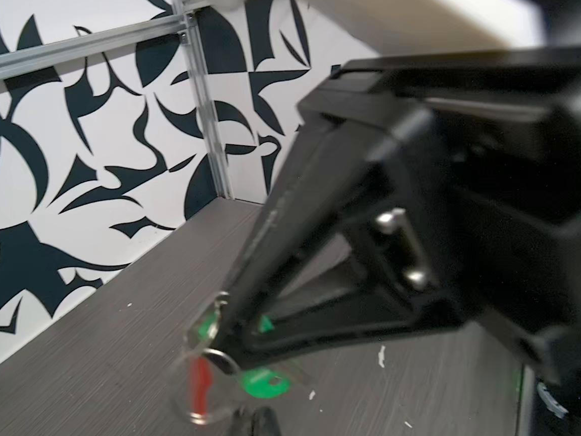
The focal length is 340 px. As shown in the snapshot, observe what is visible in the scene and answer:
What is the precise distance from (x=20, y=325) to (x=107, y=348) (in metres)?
0.204

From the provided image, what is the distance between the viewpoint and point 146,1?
71.7 cm

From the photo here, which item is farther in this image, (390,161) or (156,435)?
(156,435)

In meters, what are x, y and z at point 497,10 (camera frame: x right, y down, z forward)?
(0.039, -0.037, 0.072)

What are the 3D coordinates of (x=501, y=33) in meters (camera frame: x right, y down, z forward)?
(0.041, -0.033, 0.074)

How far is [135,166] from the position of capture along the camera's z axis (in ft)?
2.461

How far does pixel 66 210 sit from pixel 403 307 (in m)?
0.713

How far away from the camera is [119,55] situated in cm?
68.3

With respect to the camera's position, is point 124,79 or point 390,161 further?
point 124,79

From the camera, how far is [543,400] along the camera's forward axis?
40.3cm

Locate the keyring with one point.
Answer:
(201,378)

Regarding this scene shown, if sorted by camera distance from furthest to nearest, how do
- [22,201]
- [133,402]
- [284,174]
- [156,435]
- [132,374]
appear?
1. [22,201]
2. [132,374]
3. [133,402]
4. [156,435]
5. [284,174]

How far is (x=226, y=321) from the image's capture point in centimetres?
10.1

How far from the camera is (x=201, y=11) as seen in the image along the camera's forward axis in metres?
0.779

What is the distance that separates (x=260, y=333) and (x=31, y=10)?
2.310 feet

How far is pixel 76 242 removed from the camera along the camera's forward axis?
0.650 metres

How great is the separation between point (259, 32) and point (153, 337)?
24.05 inches

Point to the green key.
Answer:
[259, 383]

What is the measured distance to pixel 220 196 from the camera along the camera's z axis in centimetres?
99.3
